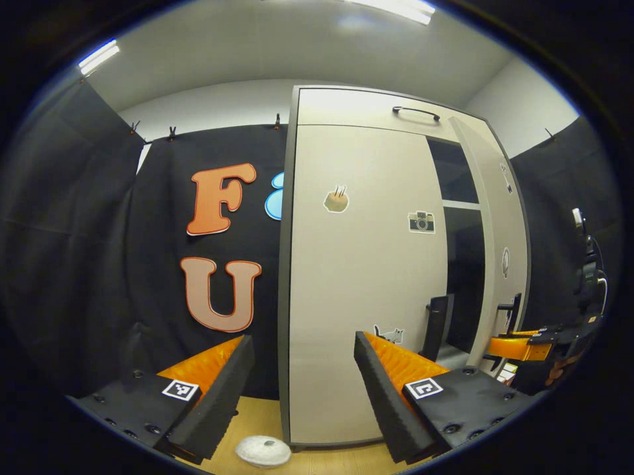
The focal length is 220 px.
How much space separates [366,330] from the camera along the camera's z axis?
280mm

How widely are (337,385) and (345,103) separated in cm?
60.7

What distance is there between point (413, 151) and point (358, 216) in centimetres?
19.5

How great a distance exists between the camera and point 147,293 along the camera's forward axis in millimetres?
553

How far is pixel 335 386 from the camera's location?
0.263 metres

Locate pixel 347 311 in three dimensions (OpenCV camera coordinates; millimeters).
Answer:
(44, 119, 284)

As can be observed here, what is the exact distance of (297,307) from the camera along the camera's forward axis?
281 millimetres

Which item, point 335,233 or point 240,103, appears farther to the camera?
point 240,103

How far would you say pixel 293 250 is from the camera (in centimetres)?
29.6

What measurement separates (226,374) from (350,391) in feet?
0.978

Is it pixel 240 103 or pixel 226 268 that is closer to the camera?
pixel 226 268

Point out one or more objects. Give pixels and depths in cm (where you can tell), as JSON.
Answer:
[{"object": "wood floor", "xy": [259, 415]}, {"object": "shoe cabinet", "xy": [341, 112], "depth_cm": 35.6}]

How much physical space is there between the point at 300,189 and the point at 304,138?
11.6 cm

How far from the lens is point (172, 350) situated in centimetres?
56.3

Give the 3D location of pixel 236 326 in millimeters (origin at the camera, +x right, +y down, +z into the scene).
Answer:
(-272, 346, 624)

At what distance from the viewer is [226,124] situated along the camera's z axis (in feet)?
2.967

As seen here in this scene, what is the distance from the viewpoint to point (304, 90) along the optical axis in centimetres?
37.3

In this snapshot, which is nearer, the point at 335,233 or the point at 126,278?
the point at 335,233
